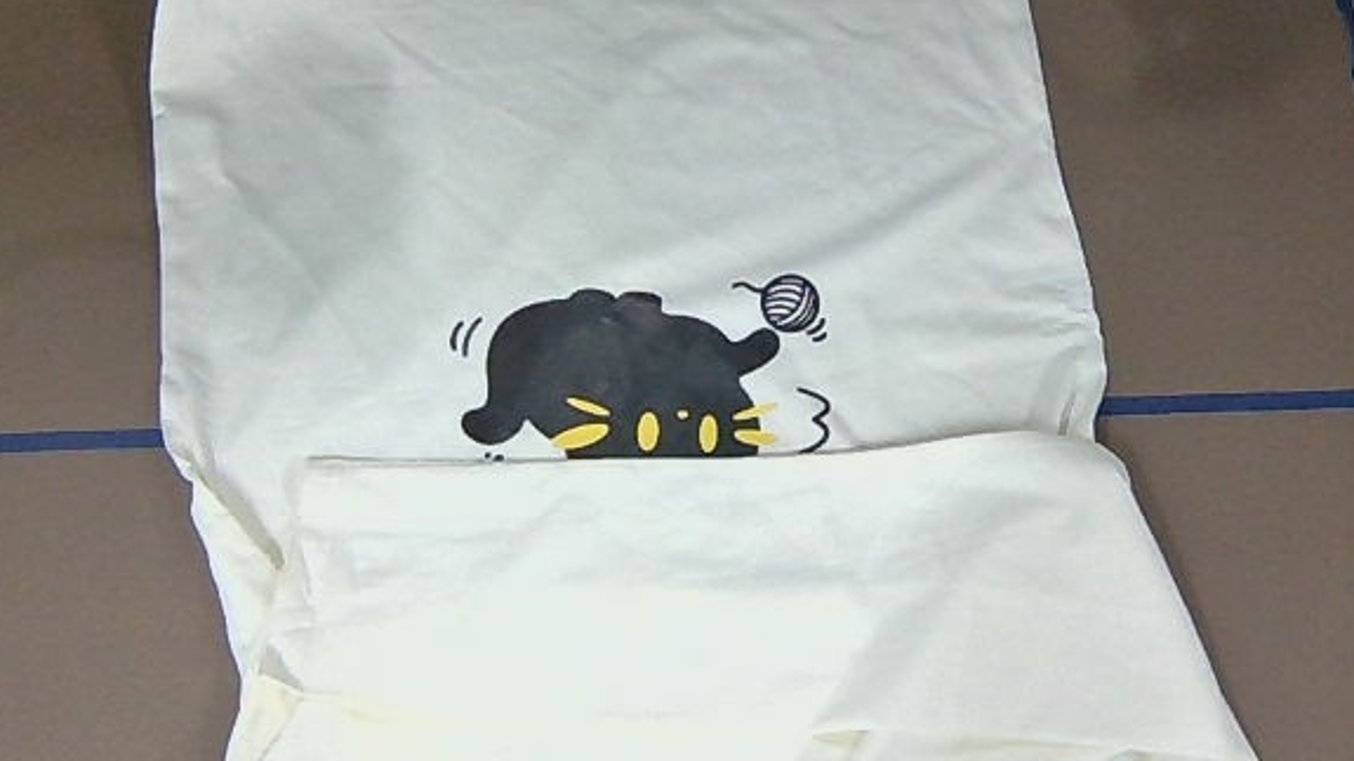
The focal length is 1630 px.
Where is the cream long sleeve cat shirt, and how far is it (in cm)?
(686, 566), 79.9 cm
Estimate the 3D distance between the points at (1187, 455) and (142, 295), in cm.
54.9
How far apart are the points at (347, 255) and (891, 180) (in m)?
0.294
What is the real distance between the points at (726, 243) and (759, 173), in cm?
4.6
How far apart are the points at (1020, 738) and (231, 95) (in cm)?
53.5
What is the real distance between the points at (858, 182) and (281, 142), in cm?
31.6
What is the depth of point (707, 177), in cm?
89.0
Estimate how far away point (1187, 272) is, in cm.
88.0
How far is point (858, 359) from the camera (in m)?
0.850
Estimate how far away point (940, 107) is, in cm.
91.3
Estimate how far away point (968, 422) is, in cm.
83.6
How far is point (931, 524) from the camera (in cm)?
80.6
